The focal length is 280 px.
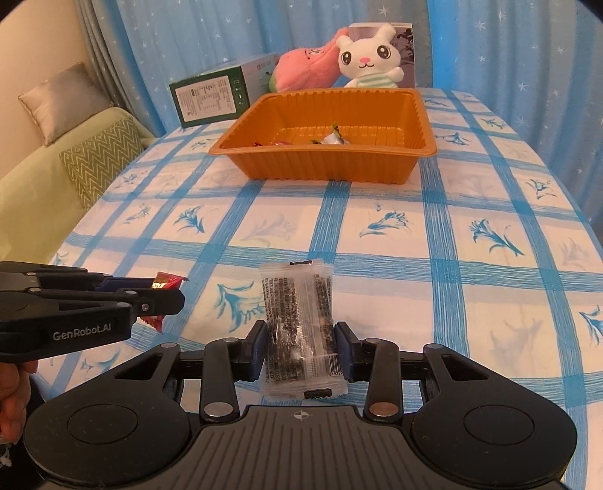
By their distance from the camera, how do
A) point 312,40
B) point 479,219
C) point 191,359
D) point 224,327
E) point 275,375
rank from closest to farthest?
point 191,359
point 275,375
point 224,327
point 479,219
point 312,40

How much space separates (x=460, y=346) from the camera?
0.588ft

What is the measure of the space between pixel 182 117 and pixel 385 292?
646 millimetres

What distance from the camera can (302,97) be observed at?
424mm

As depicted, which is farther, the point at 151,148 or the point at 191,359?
the point at 151,148

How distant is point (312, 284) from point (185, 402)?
0.457 feet

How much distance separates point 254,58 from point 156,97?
89.1cm

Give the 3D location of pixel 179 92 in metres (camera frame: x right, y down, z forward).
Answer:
(-0.293, -0.405, 0.545)

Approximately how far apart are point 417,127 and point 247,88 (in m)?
0.394

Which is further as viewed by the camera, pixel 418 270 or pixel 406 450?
pixel 418 270

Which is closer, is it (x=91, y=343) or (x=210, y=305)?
(x=91, y=343)

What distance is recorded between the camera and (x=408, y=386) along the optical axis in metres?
0.157

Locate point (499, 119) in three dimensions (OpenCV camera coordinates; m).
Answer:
(0.413, -0.296, 0.424)

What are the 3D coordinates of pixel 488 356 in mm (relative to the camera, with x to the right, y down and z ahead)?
(141, 71, 169)

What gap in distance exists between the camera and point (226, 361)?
0.080m

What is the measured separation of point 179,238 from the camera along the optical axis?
319mm

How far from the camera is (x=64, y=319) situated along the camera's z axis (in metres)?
0.087

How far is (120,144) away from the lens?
1019mm

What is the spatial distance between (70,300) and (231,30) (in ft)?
3.338

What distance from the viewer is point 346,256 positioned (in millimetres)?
260

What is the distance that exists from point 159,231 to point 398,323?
0.997 ft

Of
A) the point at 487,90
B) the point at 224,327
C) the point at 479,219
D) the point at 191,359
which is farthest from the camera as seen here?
the point at 487,90

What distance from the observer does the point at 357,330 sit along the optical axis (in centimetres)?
20.8
